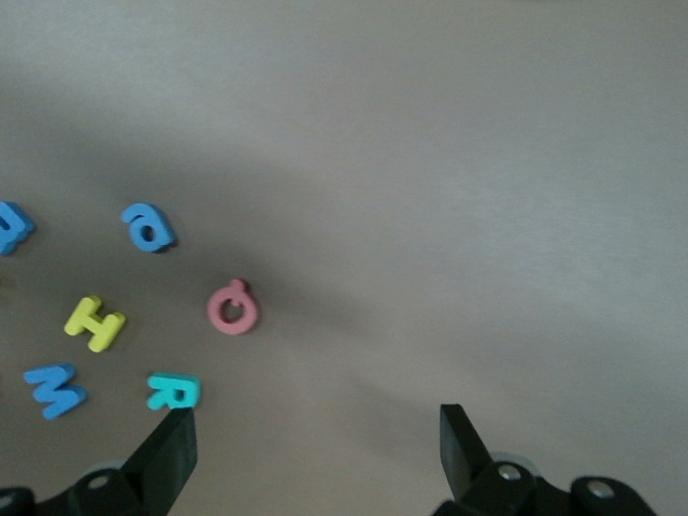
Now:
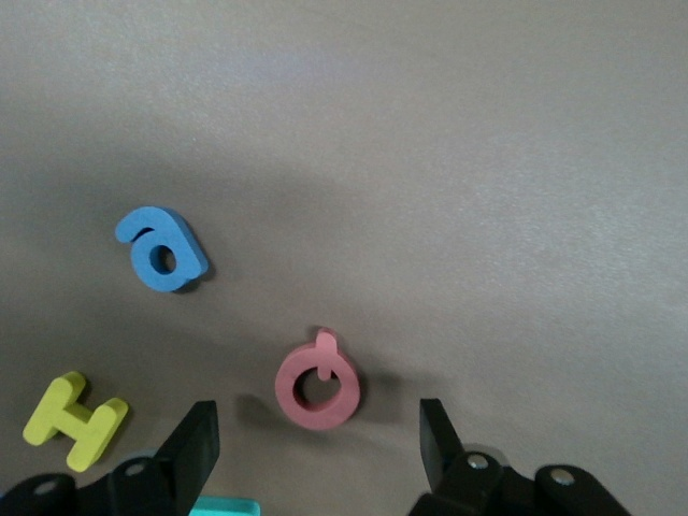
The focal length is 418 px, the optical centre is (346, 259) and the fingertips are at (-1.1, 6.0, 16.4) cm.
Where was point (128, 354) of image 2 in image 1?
[126, 286]
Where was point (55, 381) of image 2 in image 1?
[83, 299]
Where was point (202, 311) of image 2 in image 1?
[169, 264]
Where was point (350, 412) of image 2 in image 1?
[251, 325]
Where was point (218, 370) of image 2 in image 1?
[177, 298]
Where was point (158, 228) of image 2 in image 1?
[146, 215]
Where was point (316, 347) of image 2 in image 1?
[231, 288]
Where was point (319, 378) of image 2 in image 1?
[233, 305]
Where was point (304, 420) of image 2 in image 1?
[224, 329]
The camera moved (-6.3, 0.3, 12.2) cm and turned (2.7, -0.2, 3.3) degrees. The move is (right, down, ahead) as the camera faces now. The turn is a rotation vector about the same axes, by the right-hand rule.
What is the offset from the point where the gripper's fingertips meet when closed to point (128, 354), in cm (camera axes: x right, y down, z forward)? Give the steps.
Match in image 1: (126, 286)
Lens distortion: small
Corrected for the turn = (126, 286) rotated by (-2.7, 0.2, -3.3) degrees = (129, 318)
Shift in y = 318 - 354 = -36 px
Pixels from centre = 318 - 259 = 59 px
Depth = (focal length * move down - pixels from centre * move ahead) / shift = (418 * 0.3 - 59 * 12.2) / (-36) = (125.4 - 719.8) / (-36) = -594.4 / (-36) = 16.5 cm
Right of the camera = (x - centre x) * depth / focal length = (128 - 346) * 16.5 / 418 = -8.6 cm
Down from the camera = (y - centre y) * depth / focal length = (354 - 259) * 16.5 / 418 = 3.8 cm
From the fingertips = (right, down, depth) - fingertips = (-8.6, 3.8, 16.5) - (-1.1, 6.0, 16.4) = (-7.5, -2.2, 0.1) cm
Between the fingers? no
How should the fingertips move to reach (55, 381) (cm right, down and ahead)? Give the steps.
Match in image 1: (83, 299)
Lens distortion: small
Corrected for the turn = (83, 299) rotated by (-2.7, 0.2, -3.3) degrees = (87, 334)
Shift in y = 334 - 381 = -47 px
Pixels from centre = 334 - 259 = 75 px
Depth = (focal length * move down - pixels from centre * move ahead) / shift = (418 * 0.3 - 75 * 12.2) / (-47) = (125.4 - 915) / (-47) = -789.6 / (-47) = 16.8 cm
Right of the camera ≈ -11.9 cm
Down from the camera ≈ 5.0 cm
From the fingertips = (right, down, depth) - fingertips = (-11.9, 5.0, 16.8) - (-1.1, 6.0, 16.4) = (-10.8, -1.0, 0.4) cm
Between the fingers? no
